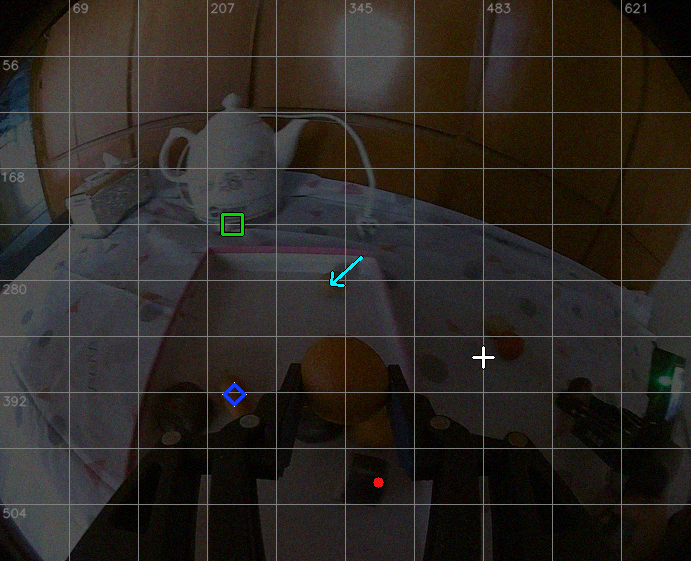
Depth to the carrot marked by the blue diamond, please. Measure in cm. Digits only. 16.1
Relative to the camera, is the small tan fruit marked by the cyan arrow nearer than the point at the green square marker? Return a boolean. true
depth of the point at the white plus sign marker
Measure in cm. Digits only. 23.8
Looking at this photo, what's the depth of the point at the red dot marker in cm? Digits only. 12.1
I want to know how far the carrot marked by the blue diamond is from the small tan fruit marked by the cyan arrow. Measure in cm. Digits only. 13.6
